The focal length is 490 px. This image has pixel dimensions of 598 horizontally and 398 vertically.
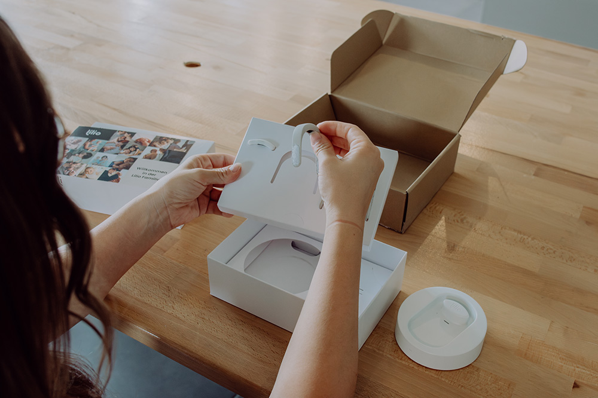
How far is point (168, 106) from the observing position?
1.23m

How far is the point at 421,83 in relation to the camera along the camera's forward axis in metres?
1.14

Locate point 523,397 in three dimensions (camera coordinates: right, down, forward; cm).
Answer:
(28, 25, 61)

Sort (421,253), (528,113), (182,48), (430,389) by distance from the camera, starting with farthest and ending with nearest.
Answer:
(182,48) → (528,113) → (421,253) → (430,389)

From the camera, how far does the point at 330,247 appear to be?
580mm

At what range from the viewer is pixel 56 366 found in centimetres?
46

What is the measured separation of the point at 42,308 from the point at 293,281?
0.37m

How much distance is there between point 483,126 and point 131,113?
0.86 metres

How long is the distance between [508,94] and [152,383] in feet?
3.64

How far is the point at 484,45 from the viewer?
1.15 m

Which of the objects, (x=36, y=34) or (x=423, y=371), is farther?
(x=36, y=34)

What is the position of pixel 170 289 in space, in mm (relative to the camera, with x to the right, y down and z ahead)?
(-197, 139, 747)

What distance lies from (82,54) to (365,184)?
1.23 metres

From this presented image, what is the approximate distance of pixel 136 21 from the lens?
173cm

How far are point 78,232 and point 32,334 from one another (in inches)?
3.8

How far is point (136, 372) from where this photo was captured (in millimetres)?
862

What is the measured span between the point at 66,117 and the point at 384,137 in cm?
76

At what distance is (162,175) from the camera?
92 centimetres

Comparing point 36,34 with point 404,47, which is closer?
point 404,47

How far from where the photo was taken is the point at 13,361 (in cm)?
39

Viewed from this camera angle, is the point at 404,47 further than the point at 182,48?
No

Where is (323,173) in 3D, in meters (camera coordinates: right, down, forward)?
(0.03, -0.03, 0.64)

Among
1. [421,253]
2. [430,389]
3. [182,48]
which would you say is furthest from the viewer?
[182,48]
